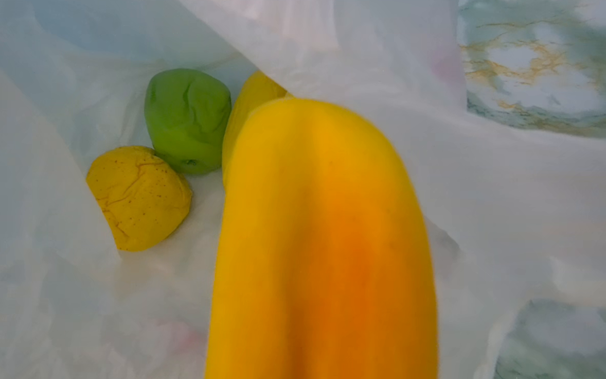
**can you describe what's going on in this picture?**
a big, smooth yellow-orange object that looks like a fruit fills the front of the view. behind it to the left are a green wrinkled fruit, a yellow-brown one and part of another yellow one. they're on whitish, see-through plastic, with a marbled surface showing at the right.

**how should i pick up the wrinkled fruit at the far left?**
gently, with a light grip around its sides

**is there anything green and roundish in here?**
yes, there's a green, slightly wrinkled roundish thing toward the upper left.

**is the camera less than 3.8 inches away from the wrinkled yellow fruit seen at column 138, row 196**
no

